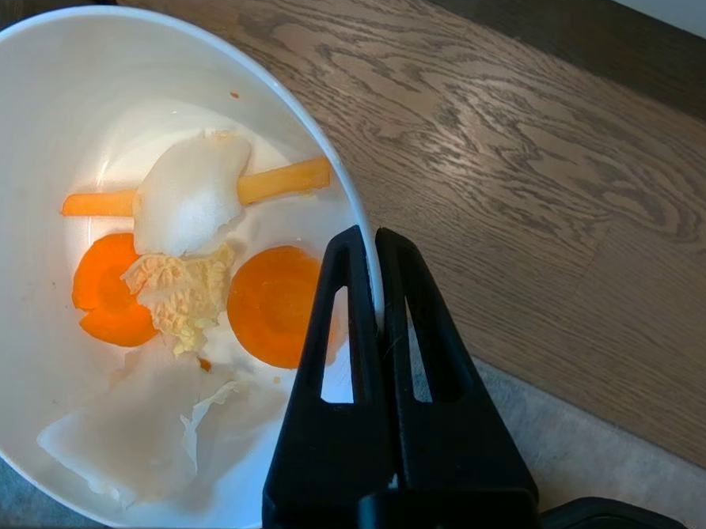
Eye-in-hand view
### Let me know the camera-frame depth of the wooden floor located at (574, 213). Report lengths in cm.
roughly 73.3 cm

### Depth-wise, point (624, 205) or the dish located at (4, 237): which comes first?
the dish located at (4, 237)

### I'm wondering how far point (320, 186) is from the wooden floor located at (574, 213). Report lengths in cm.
roughly 67.9 cm

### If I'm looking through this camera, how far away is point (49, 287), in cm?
roughly 15.2 cm

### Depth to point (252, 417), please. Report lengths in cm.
roughly 15.4 cm

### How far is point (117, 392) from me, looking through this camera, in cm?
roughly 14.9 cm

